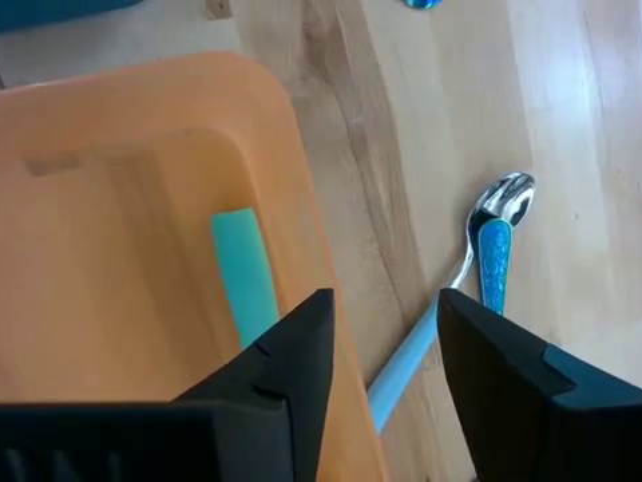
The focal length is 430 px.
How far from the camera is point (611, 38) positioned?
222 millimetres

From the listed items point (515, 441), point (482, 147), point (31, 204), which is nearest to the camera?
point (515, 441)

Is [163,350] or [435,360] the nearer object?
[163,350]

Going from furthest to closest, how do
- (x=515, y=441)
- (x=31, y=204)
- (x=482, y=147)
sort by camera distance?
1. (x=482, y=147)
2. (x=31, y=204)
3. (x=515, y=441)

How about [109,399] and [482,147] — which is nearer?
[109,399]

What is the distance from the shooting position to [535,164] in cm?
22.0

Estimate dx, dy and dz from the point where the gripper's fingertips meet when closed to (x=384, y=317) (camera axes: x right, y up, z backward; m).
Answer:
(0.011, -0.018, -0.100)

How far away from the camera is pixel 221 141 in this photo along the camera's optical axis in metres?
0.182

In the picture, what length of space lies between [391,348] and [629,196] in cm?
16.6

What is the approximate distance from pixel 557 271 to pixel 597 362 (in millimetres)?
67

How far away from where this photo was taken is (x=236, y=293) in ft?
0.584

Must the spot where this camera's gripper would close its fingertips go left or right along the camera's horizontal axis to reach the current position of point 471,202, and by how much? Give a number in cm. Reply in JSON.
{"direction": "right", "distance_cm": 5.6}

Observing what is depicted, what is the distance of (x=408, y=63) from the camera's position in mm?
197

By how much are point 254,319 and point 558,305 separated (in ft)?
0.555

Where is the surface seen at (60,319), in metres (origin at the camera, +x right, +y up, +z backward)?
(-0.099, -0.030, -0.175)

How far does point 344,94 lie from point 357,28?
29mm

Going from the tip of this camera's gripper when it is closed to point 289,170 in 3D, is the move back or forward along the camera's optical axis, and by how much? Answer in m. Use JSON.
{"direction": "forward", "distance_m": 0.082}

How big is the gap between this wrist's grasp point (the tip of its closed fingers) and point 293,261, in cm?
9.2

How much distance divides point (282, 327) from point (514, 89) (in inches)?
7.51

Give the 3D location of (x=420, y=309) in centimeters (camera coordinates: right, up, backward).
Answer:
(5.0, -3.4, -21.3)

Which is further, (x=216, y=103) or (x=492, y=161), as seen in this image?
(x=492, y=161)

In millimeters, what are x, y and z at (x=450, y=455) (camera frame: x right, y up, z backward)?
(69, -115, -228)

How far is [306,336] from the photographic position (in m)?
0.078

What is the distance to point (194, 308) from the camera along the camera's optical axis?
0.186m

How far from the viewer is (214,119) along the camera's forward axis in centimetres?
18.0

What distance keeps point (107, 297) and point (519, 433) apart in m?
0.160

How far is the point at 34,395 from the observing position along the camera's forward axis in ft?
0.575
